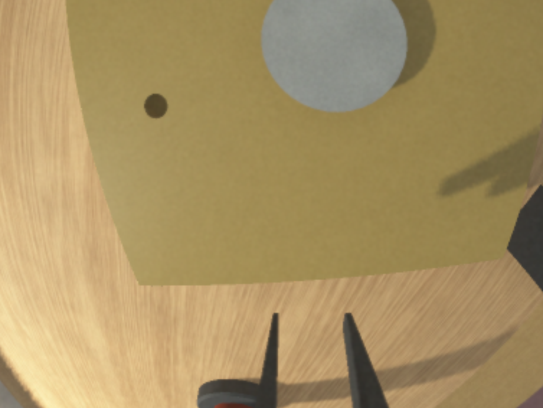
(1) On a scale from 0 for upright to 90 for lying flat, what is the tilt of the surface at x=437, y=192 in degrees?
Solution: 90 deg
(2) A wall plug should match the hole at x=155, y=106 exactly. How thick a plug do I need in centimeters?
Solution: 1.0 cm
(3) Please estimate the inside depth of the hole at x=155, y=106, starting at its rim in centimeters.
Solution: 0.6 cm
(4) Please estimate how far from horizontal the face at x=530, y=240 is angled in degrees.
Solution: 90 deg
